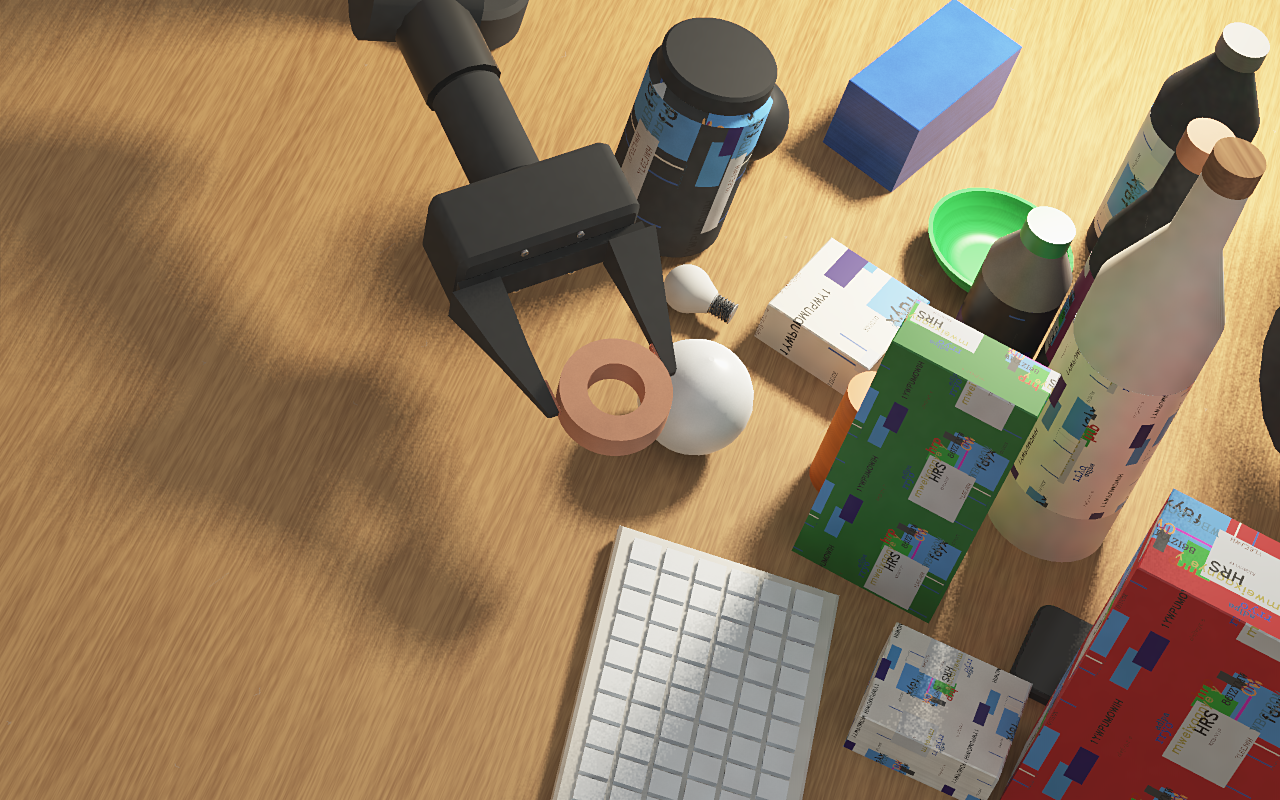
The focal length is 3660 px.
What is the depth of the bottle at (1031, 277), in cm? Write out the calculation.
True size ≈ 5.2 cm
Edges: (987, 254), (1065, 295)
Size in pixels = sqrt((1065 - 987)^2 + (295 - 254)^2) = 88 px
Depth = focal length * true size / size in pixels = 3660 * 5.2 / 88 = 216.3 cm
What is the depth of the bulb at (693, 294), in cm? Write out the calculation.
True size ≈ 3.8 cm
Edges: (670, 271), (715, 316)
Size in pixels = sqrt((715 - 670)^2 + (316 - 271)^2) = 64 px
Depth = focal length * true size / size in pixels = 3660 * 3.8 / 64 = 217.3 cm
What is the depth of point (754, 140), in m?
2.156
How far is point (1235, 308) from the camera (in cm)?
232.0
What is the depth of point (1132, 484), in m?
2.100
